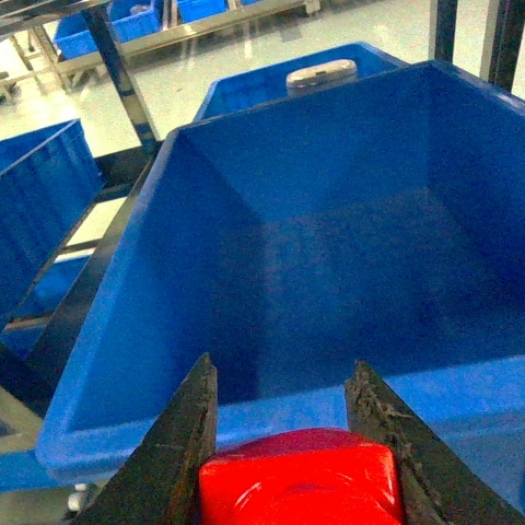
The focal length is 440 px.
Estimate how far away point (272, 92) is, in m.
0.956
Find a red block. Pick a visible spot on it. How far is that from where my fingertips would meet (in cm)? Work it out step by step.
Where the fingertips would meet: at (279, 369), depth: about 10.1 cm
Red block: at (299, 481), depth: about 6.8 cm
Forward = object depth - fingertip depth = 6.8 - 10.1 = -3.3 cm
Right of the fingertips: about 0.0 cm
Down from the fingertips: about 1.0 cm
Straight-line distance = sqrt(forward^2 + right^2 + down^2) = sqrt((-3.3)^2 + 0.0^2 + 1.0^2) = 3.4 cm
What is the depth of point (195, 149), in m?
0.597
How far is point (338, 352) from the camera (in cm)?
43.8
